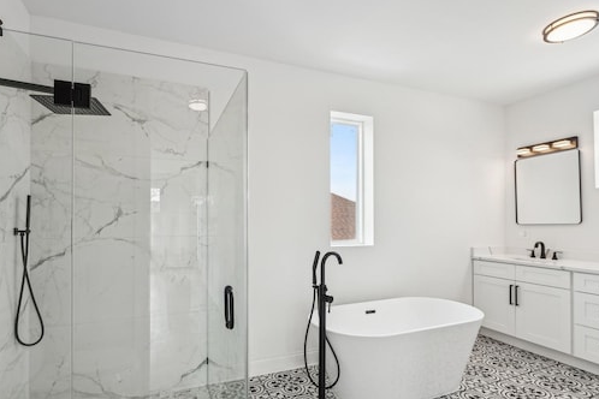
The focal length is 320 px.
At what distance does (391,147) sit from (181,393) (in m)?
2.77

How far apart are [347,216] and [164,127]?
1981 millimetres

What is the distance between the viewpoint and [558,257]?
3455 mm

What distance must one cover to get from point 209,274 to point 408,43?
89.4 inches

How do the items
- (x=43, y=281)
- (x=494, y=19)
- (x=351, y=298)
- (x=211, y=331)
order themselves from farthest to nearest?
(x=351, y=298) > (x=494, y=19) > (x=211, y=331) > (x=43, y=281)

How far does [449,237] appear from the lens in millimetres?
3592

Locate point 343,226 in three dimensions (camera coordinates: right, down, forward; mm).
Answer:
(415, 276, 3174)

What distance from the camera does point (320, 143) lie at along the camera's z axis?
2.92m

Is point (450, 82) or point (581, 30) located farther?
point (450, 82)

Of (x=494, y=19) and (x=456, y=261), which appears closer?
(x=494, y=19)

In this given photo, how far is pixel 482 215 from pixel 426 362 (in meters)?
2.24

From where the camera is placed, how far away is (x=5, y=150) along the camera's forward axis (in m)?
1.40

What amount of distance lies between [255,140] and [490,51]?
202cm

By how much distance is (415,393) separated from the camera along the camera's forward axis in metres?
2.16

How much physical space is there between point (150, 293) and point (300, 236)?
137cm

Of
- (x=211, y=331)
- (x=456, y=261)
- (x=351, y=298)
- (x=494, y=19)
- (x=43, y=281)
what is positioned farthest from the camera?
(x=456, y=261)

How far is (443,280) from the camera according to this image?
3519 mm

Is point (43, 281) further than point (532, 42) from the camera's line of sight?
No

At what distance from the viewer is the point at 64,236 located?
157cm

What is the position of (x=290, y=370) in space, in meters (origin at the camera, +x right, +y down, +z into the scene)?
(-0.09, 1.45, 2.62)

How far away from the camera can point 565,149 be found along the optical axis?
11.4ft

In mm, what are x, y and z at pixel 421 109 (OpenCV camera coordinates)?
(1258, -927, 3516)

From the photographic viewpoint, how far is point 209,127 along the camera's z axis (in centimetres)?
191
